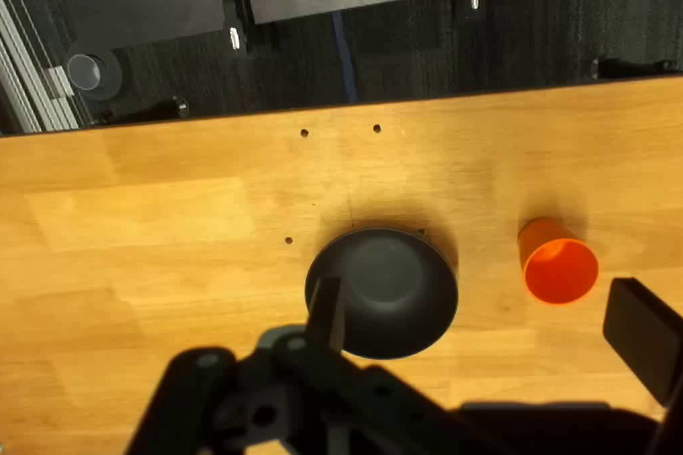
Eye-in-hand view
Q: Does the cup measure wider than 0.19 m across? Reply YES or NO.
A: NO
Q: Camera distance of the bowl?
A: The bowl lies at roughly 0.619 m from the camera.
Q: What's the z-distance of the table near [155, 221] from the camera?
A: In camera coordinates, the table has a depth of 0.607 m.
